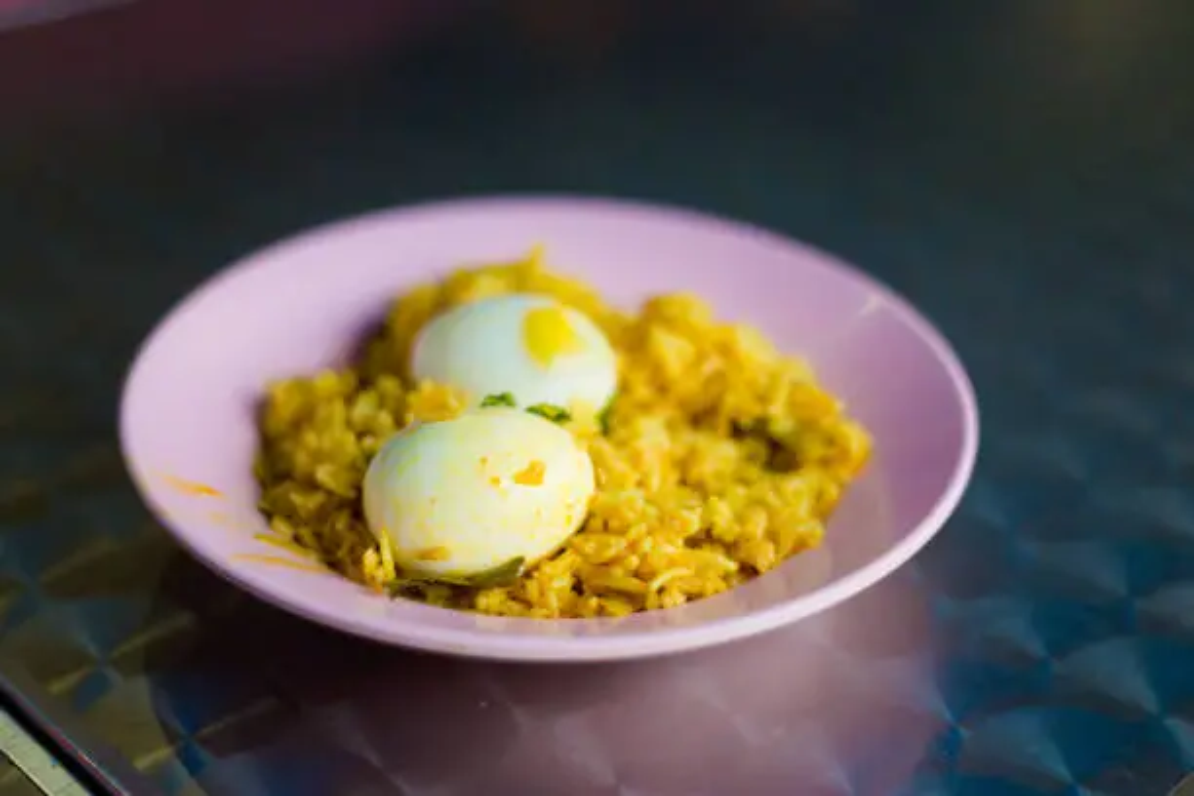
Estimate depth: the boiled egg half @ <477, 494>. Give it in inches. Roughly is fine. 20
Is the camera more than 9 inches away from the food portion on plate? Yes
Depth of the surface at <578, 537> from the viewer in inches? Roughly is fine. 21
